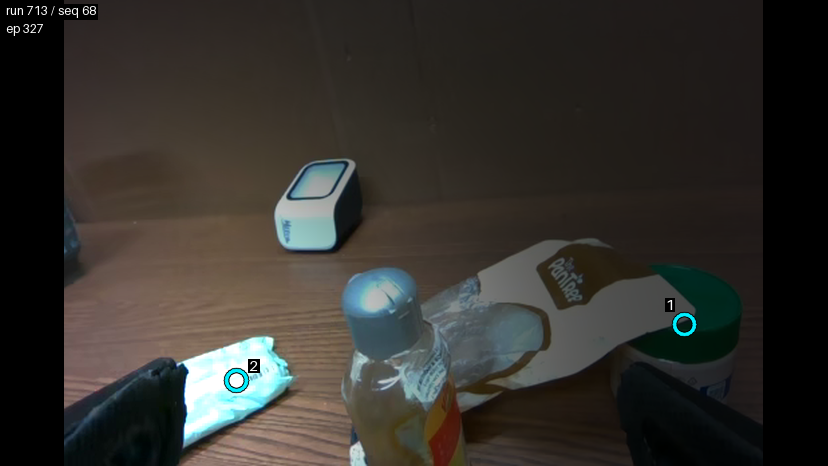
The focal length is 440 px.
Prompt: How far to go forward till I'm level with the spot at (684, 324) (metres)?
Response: ~0.12 m.

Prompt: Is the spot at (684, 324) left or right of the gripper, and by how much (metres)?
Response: Right: 0.15 m.

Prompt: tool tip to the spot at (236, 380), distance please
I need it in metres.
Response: ~0.30 m.

